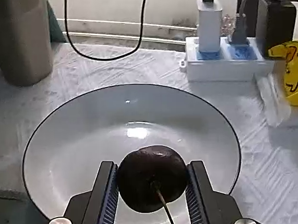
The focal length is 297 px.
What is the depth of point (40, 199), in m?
0.198
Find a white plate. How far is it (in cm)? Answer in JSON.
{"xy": [78, 114], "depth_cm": 28.6}
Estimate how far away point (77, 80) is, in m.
0.372
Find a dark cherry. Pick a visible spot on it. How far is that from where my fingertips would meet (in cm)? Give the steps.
Where the fingertips would meet: pixel (152, 173), depth ~ 12.9 cm
Dark cherry: pixel (151, 178), depth ~ 11.1 cm
Ahead = object depth - fingertip depth = 11.1 - 12.9 = -1.8 cm
Right of the fingertips ~ -0.1 cm
Down from the fingertips ~ -0.3 cm
Distance = sqrt(ahead**2 + right**2 + down**2) = sqrt((-1.8)**2 + (-0.1)**2 + (-0.3)**2) = 1.8 cm
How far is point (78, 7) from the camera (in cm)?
196.5
